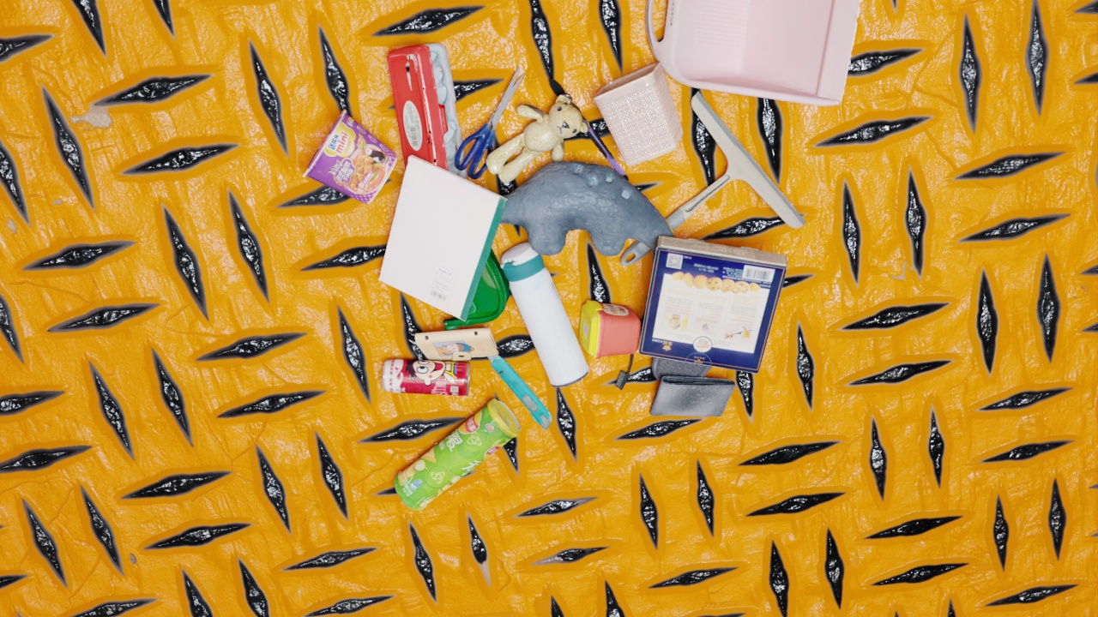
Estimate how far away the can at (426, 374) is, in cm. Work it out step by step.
Edges: (382, 374), (469, 378)
Actual span across the view ~ 13.6 cm
Span in pixels = sqrt((469 - 382)**2 + (378 - 374)**2) = 87 px
Focal length ~ 790 px
Distance from the camera = focal length * actual span / span in pixels = 790 * 13.6 / 87 = 123.5 cm
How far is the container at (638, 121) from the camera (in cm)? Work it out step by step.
Edges: (624, 75), (659, 156)
Actual span across the view ~ 12.3 cm
Span in pixels = sqrt((659 - 624)**2 + (156 - 75)**2) = 88 px
Distance from the camera = focal length * actual span / span in pixels = 790 * 12.3 / 88 = 110.4 cm
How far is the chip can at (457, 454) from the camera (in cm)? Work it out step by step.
Edges: (400, 499), (511, 411)
Actual span across the view ~ 22.8 cm
Span in pixels = sqrt((511 - 400)**2 + (499 - 411)**2) = 142 px
Distance from the camera = focal length * actual span / span in pixels = 790 * 22.8 / 142 = 126.8 cm
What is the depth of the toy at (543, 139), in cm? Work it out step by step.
Edges: (485, 164), (585, 119)
Actual span across the view ~ 15.7 cm
Span in pixels = sqrt((585 - 485)**2 + (164 - 119)**2) = 110 px
Distance from the camera = focal length * actual span / span in pixels = 790 * 15.7 / 110 = 112.8 cm
